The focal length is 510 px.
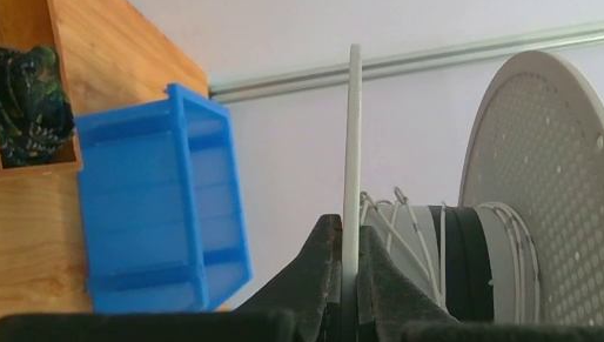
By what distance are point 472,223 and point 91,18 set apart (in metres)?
0.52

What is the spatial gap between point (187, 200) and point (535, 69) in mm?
359

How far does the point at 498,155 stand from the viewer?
0.20 m

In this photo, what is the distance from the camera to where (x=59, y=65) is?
1.256 ft

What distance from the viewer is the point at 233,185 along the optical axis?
608 mm

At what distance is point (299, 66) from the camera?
92.9cm

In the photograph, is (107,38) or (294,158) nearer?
(107,38)

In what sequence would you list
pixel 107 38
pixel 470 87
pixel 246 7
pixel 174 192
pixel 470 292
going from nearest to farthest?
pixel 470 292 → pixel 174 192 → pixel 107 38 → pixel 246 7 → pixel 470 87

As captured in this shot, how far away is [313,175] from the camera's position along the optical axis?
3.052ft

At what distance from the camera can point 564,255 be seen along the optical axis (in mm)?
140

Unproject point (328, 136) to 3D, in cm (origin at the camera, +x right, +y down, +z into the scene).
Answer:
(5.1, -6.3, 93.7)

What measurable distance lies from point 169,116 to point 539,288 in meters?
0.39

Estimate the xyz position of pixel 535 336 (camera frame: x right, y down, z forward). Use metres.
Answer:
(0.016, 0.011, 0.033)

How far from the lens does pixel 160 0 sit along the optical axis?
26.45 inches

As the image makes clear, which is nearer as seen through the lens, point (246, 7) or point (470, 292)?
point (470, 292)

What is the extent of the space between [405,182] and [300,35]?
0.31 metres

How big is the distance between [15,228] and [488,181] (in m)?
0.36

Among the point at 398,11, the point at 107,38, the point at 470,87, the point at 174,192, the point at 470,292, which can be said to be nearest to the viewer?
the point at 470,292

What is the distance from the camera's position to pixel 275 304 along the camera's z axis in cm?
8.5

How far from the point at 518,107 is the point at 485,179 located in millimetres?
45

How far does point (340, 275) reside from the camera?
0.330ft

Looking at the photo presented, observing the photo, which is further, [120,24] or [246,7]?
[246,7]

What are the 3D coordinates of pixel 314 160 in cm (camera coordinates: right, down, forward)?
(2.5, -1.9, 93.4)
